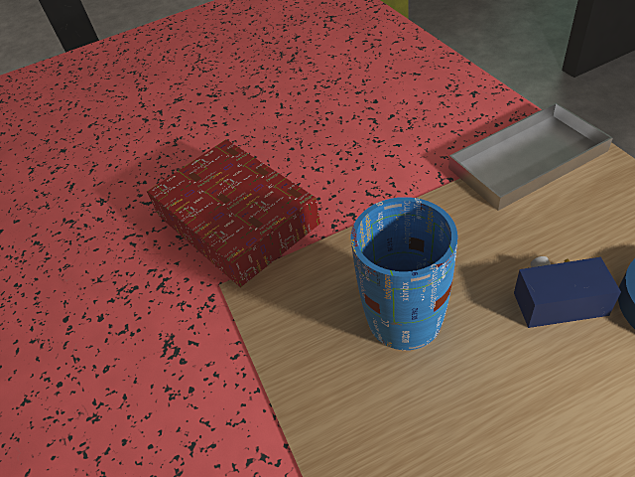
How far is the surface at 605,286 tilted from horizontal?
approx. 0 degrees
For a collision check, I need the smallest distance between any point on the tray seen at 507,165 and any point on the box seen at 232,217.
approx. 16.2cm
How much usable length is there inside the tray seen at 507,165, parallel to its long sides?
approx. 15.1cm
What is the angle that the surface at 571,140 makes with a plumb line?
approx. 90 degrees
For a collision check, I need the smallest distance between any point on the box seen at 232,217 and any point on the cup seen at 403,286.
approx. 10.6cm
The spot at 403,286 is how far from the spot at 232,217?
approx. 22.3cm
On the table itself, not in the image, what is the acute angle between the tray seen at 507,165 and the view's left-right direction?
approx. 29 degrees
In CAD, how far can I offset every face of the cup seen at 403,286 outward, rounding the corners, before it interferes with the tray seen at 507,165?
approx. 12.7cm
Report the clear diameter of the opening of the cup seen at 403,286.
approx. 7.1cm
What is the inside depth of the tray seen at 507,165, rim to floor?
approx. 1.7cm
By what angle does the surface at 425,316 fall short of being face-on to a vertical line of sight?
approx. 87 degrees
